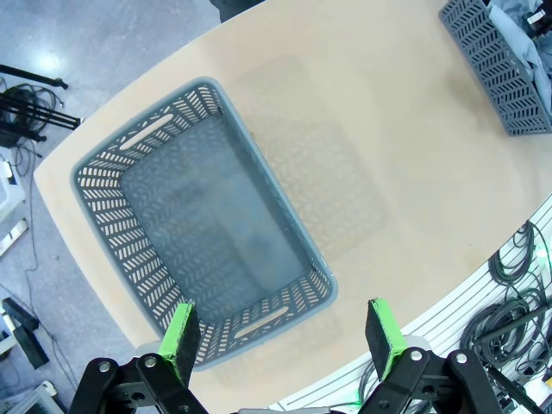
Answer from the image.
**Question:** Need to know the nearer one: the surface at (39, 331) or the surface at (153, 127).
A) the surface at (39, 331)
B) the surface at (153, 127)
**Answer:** B

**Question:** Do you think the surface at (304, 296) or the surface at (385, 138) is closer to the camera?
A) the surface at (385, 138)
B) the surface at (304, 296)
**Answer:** B

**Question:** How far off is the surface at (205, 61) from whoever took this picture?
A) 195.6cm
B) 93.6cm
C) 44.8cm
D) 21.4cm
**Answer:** C

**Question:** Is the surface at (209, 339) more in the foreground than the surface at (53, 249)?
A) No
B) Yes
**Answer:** B

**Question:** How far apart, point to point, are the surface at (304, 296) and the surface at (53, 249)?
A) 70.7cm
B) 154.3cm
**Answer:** B

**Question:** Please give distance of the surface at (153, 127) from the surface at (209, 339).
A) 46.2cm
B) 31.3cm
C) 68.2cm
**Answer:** B

